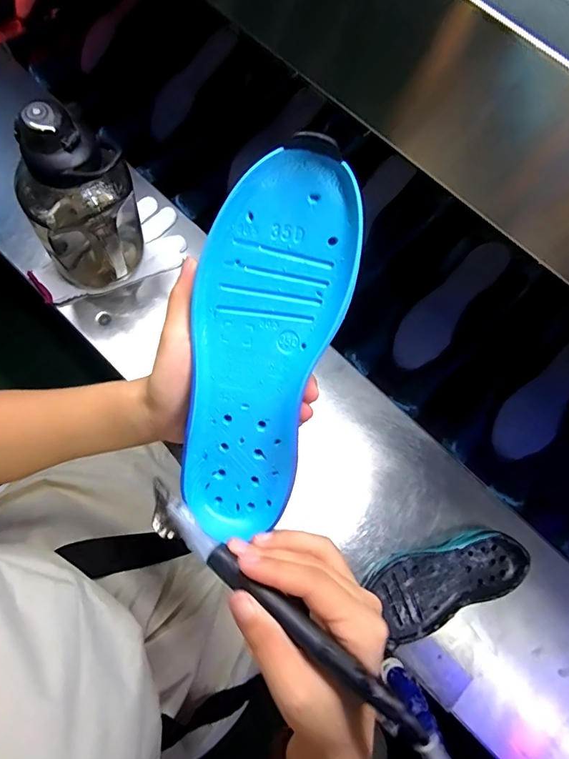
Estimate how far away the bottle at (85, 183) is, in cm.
50.9
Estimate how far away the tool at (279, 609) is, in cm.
22.1
